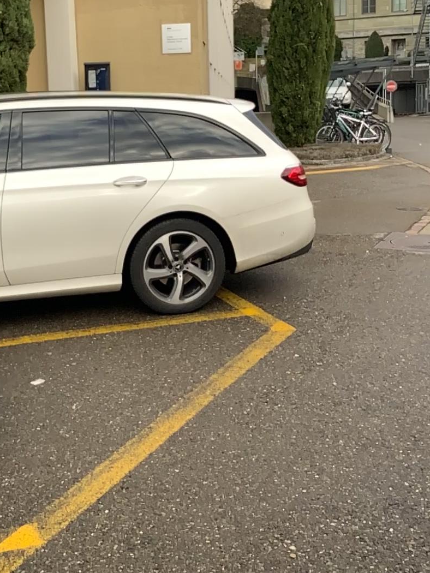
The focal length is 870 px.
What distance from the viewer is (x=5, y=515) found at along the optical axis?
326 cm

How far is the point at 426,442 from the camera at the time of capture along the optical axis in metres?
3.86

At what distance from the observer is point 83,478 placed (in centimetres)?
355

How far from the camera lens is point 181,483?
3.54 m

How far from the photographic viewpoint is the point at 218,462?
3.70m

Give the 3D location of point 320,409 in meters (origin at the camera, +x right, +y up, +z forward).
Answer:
(0.49, -0.57, 4.21)

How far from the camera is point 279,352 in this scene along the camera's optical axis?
492 centimetres

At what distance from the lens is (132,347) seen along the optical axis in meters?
5.01

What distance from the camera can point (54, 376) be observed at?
458 centimetres

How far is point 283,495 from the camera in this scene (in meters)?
3.44
